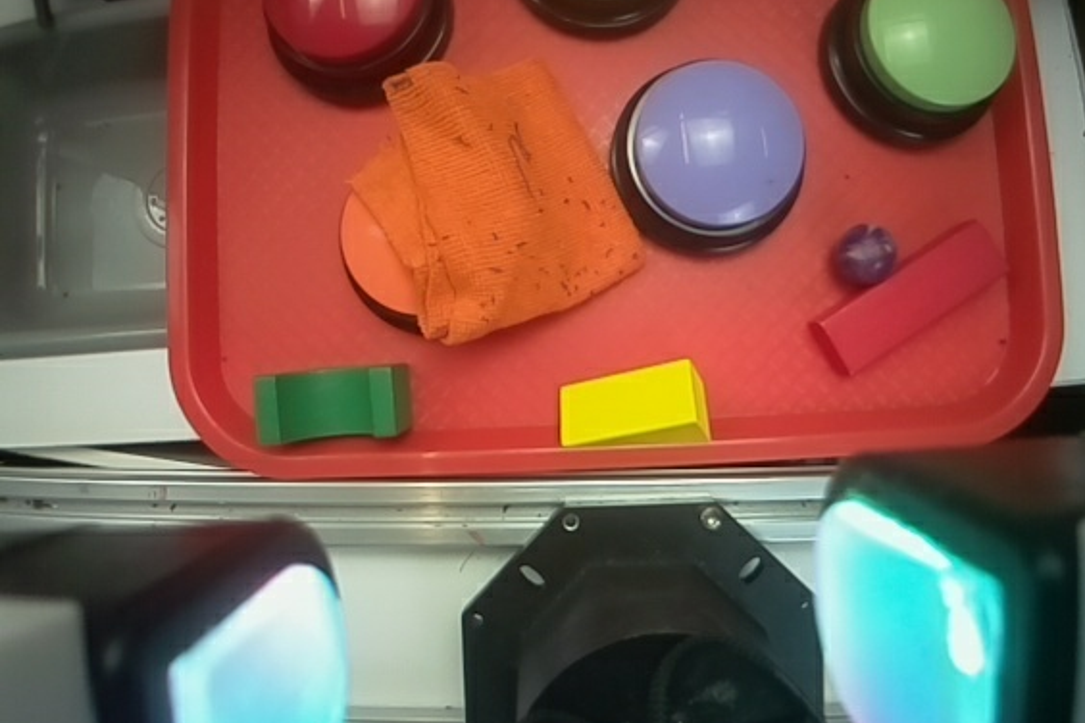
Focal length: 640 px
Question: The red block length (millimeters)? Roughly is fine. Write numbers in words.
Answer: ninety-three millimetres

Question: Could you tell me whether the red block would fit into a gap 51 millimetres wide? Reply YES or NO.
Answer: YES

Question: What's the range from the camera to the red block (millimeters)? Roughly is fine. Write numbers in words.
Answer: two hundred seventy-seven millimetres

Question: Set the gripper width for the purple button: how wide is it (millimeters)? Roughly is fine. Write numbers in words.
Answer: seventy-three millimetres

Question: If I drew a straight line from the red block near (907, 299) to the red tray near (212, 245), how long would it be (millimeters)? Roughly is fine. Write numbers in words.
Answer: three hundred twenty millimetres

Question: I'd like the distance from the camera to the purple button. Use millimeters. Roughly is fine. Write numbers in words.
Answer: two hundred fifty-five millimetres

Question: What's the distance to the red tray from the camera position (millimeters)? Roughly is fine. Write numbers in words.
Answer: two hundred ninety-three millimetres

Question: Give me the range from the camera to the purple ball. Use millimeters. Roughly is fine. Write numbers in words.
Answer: two hundred sixty-seven millimetres

